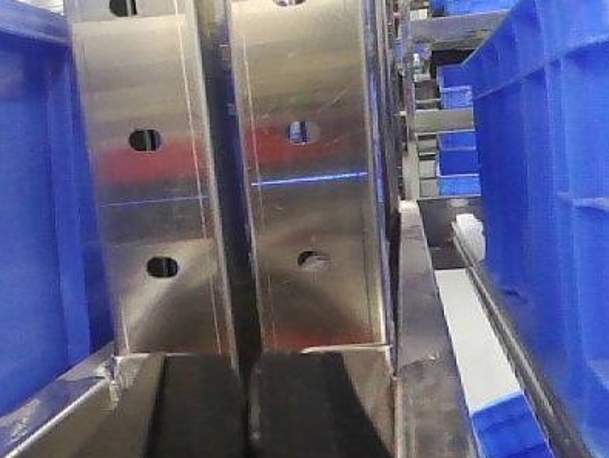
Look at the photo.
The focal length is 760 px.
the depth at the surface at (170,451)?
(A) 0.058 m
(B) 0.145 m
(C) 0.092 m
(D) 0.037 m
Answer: C
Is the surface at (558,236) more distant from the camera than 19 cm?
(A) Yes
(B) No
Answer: A
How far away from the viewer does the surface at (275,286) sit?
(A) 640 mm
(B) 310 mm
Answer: B
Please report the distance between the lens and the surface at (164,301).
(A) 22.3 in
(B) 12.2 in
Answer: B
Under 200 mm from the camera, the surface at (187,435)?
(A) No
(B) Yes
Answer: B
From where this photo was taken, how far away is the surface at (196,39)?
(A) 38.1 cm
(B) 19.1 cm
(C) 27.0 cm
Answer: C
